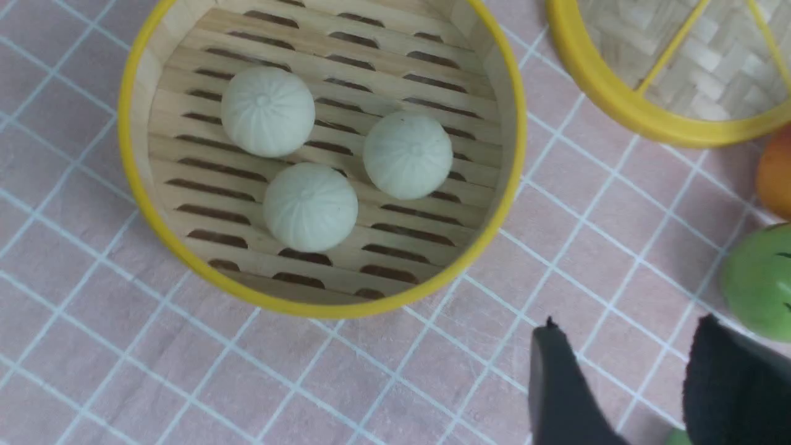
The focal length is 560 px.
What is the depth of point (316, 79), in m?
0.337
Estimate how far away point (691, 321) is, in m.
0.385
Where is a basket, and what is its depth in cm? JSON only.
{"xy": [385, 56], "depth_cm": 34.4}
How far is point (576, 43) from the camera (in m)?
0.375
